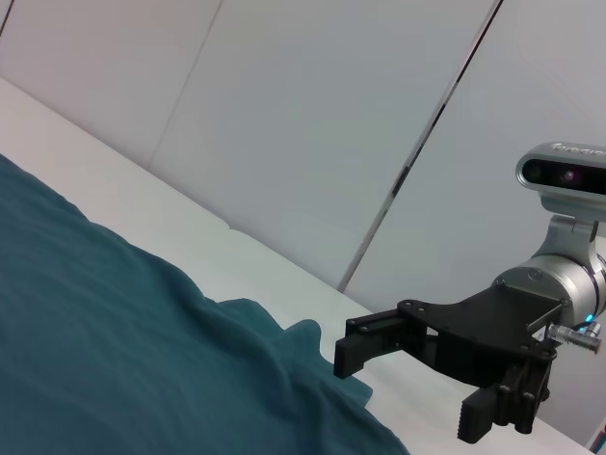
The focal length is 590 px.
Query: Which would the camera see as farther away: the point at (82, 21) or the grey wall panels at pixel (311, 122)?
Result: point at (82, 21)
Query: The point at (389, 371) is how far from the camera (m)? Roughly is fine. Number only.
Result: 0.62
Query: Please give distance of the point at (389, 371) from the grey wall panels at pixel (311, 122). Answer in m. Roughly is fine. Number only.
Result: 0.38
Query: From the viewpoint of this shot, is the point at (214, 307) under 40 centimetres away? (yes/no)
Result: No
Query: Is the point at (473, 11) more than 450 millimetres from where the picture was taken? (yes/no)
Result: Yes
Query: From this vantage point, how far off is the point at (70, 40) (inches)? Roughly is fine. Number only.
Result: 38
